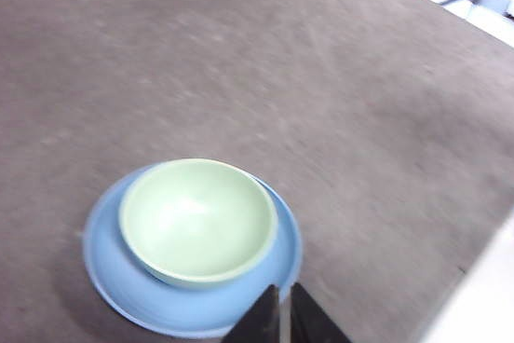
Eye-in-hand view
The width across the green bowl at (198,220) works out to 13 cm.
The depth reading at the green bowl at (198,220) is 43 cm.
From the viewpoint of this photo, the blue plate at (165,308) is 37 cm away.
